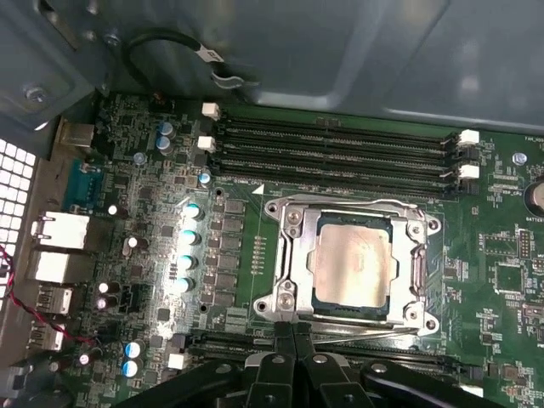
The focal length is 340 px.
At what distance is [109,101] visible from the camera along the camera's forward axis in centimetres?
20.7

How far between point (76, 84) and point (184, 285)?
10.9 cm

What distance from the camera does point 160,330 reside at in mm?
184

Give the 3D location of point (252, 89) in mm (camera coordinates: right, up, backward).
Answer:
(-11, 70, -201)

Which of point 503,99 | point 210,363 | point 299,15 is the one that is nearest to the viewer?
point 210,363

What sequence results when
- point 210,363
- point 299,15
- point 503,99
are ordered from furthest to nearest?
point 503,99 → point 299,15 → point 210,363

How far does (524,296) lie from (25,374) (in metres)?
0.264

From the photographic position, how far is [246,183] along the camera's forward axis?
7.83 inches

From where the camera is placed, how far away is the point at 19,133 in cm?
15.0

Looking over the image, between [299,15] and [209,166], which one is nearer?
[299,15]

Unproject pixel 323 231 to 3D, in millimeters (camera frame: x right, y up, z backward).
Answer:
(30, -13, -187)

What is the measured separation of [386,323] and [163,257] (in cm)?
12.8

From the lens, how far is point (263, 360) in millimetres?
114

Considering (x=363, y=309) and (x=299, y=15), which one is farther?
(x=363, y=309)

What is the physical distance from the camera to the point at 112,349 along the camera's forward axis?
18.2cm

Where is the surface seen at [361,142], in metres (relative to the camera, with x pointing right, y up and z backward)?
(0.055, 0.039, -0.202)

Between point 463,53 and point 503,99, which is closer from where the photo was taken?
point 463,53

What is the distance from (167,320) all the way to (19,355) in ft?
0.229

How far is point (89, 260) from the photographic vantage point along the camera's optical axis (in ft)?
0.598

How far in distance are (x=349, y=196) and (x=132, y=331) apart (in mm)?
144

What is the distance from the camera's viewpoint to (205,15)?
5.66 inches

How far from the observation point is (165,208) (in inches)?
7.70

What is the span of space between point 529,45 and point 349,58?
7.2cm
